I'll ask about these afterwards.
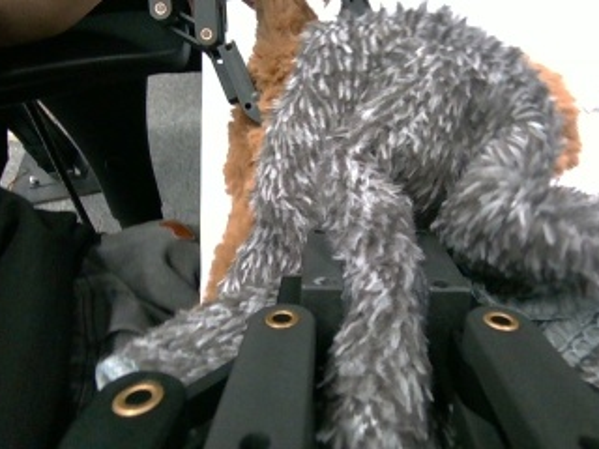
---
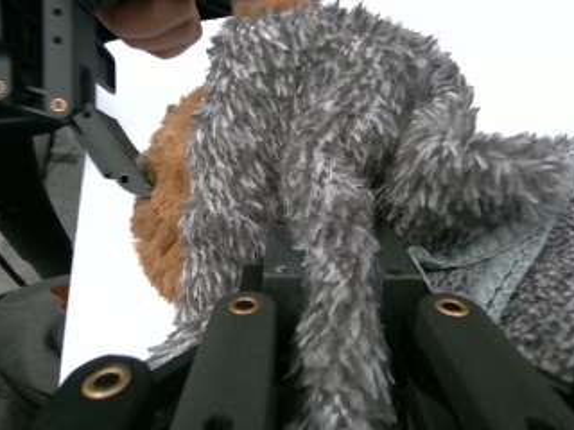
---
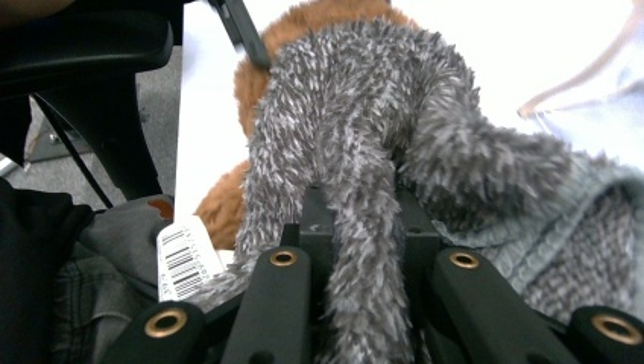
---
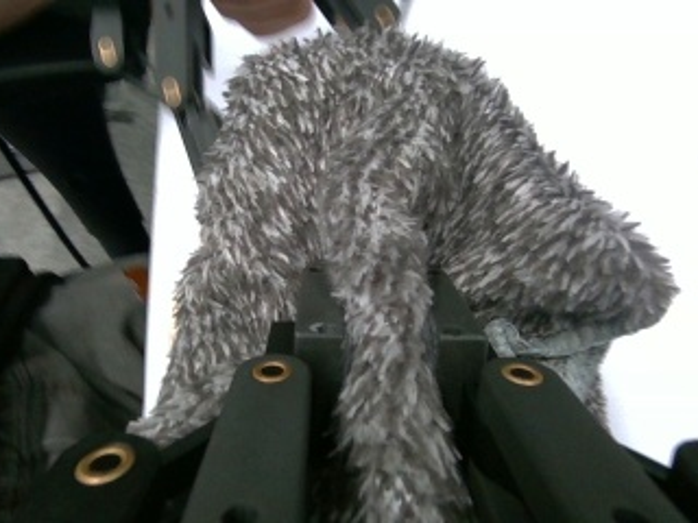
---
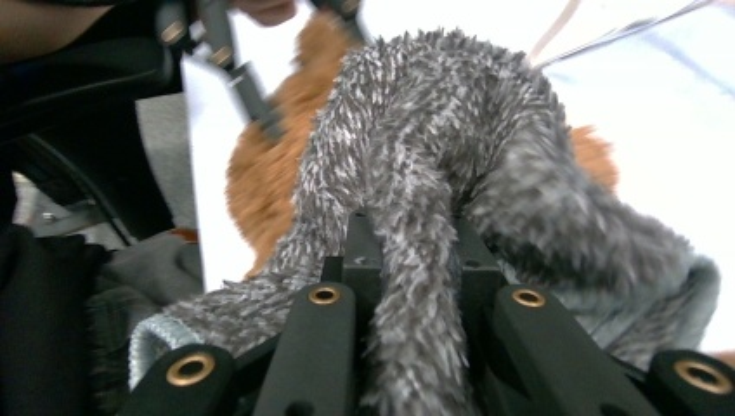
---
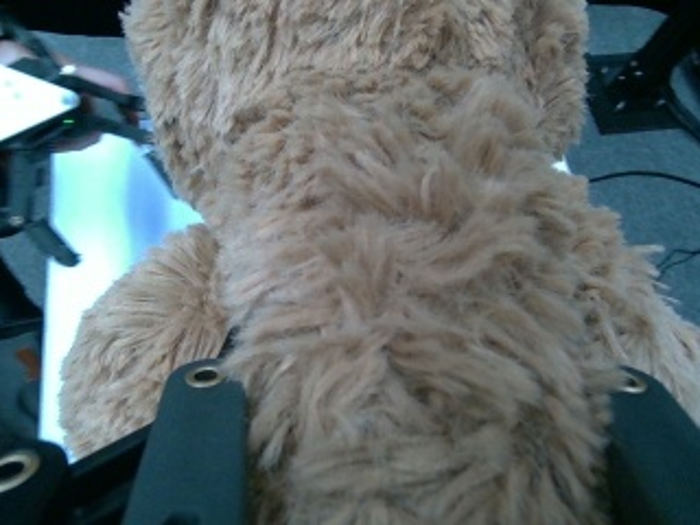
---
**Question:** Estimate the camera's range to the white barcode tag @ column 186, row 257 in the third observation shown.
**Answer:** 9.4 in.

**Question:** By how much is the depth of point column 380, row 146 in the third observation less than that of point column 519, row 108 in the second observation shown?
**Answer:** 8.9 in.

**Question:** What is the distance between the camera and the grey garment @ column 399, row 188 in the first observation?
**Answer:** 3.6 in.

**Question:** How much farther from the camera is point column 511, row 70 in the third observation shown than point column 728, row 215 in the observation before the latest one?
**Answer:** 3.8 in.

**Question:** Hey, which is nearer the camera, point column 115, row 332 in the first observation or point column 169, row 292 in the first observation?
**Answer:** Point column 115, row 332 in the first observation.

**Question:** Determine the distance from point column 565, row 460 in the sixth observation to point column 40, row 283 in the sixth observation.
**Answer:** 50.2 in.

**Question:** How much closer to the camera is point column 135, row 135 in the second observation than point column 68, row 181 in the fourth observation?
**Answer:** 3.2 in.

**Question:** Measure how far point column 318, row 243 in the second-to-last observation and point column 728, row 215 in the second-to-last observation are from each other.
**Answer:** 10.3 in.

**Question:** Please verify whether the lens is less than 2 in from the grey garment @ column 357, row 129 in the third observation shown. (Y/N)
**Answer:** N.

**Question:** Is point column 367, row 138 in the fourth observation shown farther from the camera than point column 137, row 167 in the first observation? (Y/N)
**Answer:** N.

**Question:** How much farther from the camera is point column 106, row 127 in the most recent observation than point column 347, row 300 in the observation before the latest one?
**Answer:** 10.2 in.

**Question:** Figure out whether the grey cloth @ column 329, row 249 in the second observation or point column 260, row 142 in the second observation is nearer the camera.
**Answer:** The grey cloth @ column 329, row 249 in the second observation.

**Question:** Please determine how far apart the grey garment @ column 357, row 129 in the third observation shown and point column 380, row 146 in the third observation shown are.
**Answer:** 0.3 in.

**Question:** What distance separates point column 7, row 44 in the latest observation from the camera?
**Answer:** 11.1 in.

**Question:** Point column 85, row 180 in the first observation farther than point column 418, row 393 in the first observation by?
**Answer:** 51.6 in.

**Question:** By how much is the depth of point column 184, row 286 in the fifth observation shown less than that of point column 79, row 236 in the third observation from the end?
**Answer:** 29.3 in.

